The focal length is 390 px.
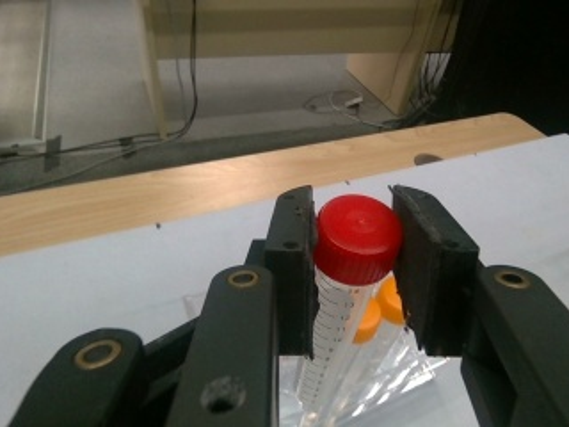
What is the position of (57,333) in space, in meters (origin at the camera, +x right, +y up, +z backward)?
(-0.155, -0.083, -0.276)

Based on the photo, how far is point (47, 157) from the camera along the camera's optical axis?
1.48 metres

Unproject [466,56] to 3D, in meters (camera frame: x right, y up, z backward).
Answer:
(0.664, 0.573, -1.353)

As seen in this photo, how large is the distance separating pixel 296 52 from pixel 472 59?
2.203 feet

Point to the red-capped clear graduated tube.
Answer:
[345, 267]

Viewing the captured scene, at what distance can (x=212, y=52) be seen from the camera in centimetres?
141.7

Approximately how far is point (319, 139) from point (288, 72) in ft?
2.35

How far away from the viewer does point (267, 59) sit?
2.35 meters

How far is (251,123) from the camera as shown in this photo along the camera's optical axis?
5.865 feet

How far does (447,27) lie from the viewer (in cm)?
162.0

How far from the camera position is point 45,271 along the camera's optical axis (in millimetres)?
312

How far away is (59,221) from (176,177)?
0.12m

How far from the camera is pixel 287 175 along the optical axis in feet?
1.50

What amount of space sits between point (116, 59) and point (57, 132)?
0.72 metres

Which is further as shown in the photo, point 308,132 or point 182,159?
point 308,132

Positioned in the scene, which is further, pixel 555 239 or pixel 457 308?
pixel 555 239

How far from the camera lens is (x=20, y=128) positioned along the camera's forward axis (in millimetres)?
1593

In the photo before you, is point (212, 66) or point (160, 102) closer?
point (160, 102)
